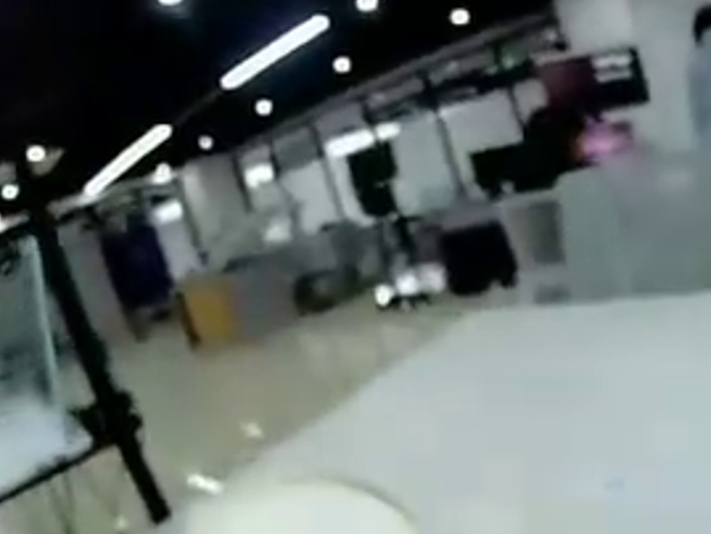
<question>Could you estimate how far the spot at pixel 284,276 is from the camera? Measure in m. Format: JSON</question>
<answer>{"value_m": 5.49}</answer>
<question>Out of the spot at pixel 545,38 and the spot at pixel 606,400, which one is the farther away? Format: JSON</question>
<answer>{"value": "spot at pixel 545,38"}</answer>
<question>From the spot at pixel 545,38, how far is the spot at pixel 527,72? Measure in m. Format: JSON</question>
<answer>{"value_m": 0.42}</answer>
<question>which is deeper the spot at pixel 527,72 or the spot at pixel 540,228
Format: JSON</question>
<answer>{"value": "spot at pixel 527,72"}</answer>
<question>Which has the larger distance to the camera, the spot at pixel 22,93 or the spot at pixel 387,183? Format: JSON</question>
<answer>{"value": "spot at pixel 387,183"}</answer>
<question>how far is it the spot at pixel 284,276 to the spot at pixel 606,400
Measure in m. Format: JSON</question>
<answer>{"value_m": 4.96}</answer>
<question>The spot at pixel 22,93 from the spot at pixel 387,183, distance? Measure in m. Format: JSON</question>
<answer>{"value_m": 4.46}</answer>
